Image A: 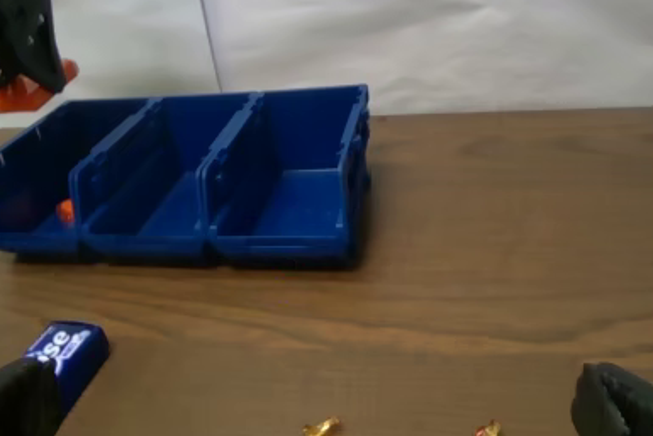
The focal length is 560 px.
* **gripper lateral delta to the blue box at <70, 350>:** 15.1 cm left.
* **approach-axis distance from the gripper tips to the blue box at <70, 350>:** 16.5 cm.
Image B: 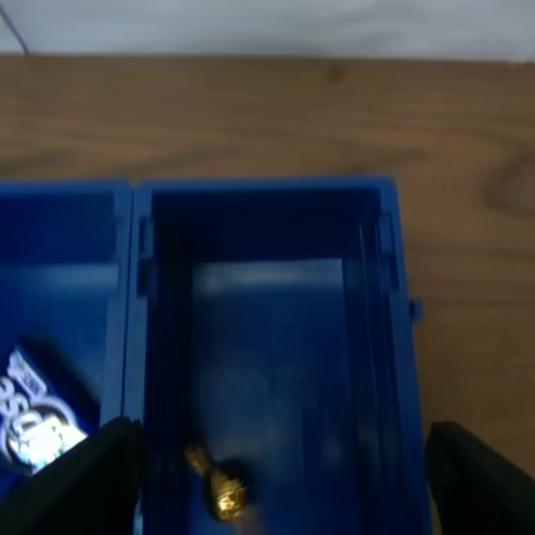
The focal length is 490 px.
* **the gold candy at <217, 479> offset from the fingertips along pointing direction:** 6.9 cm.
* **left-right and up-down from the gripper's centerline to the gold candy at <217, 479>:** 3.4 cm left, 10.6 cm down.
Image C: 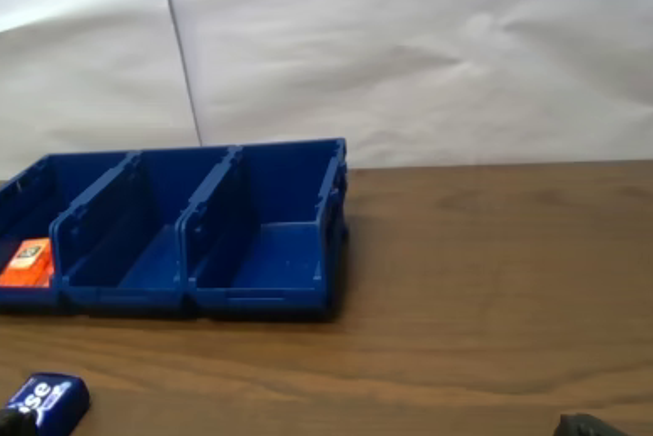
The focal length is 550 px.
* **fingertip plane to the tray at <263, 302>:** 24.0 cm.
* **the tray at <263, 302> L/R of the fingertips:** Left.
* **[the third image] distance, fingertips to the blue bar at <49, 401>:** 27.6 cm.
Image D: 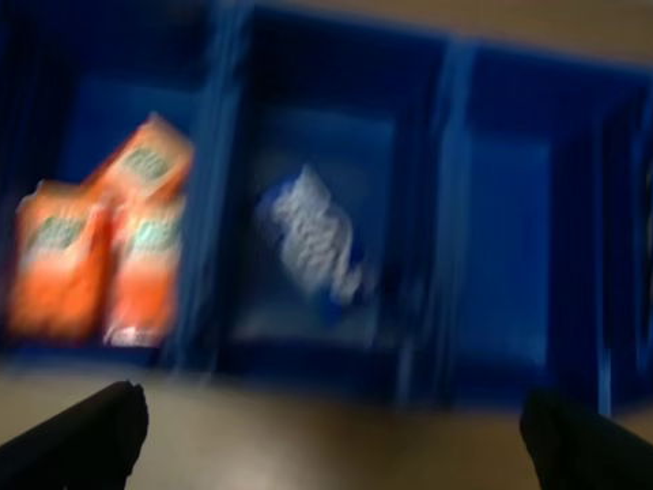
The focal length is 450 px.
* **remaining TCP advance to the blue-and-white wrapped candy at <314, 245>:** 13.2 cm.
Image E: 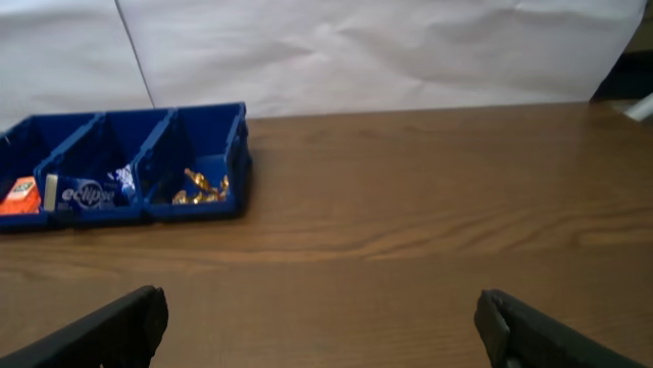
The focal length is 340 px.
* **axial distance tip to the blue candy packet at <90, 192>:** 24.7 cm.
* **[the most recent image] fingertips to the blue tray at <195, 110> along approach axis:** 37.7 cm.
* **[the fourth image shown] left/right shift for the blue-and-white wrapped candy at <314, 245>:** 1.5 cm left.
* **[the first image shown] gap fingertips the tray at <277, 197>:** 38.7 cm.
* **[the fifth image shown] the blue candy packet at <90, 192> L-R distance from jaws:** 26.8 cm left.
